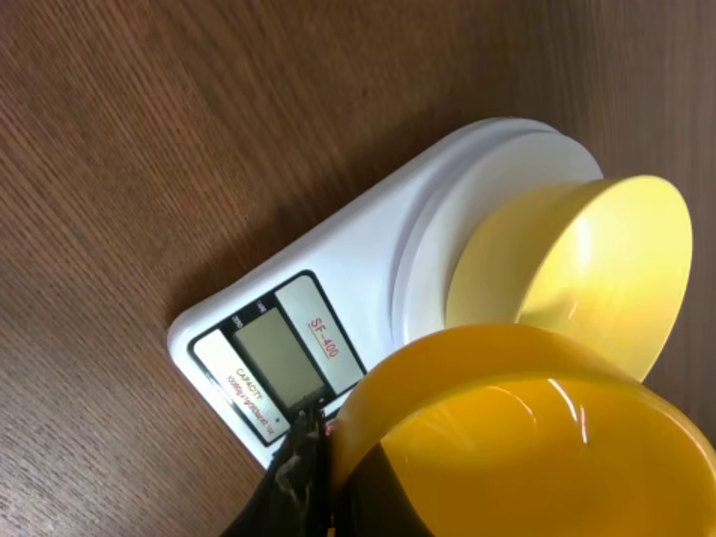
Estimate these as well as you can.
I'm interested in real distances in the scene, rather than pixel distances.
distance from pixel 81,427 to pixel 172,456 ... 4.2 cm
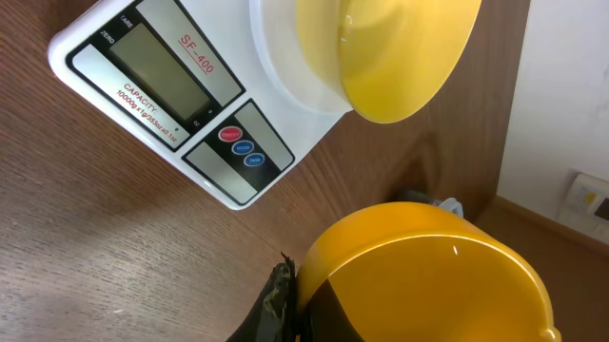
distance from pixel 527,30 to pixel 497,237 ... 55.6 cm
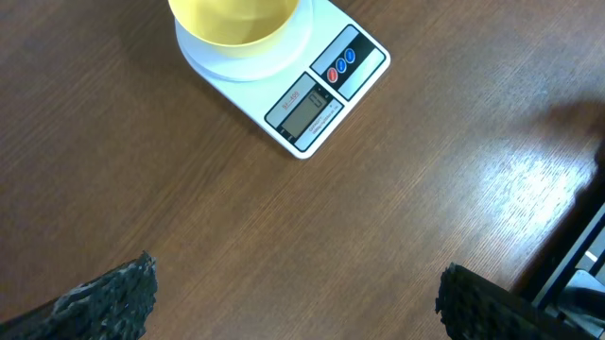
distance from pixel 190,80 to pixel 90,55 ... 12.0 cm
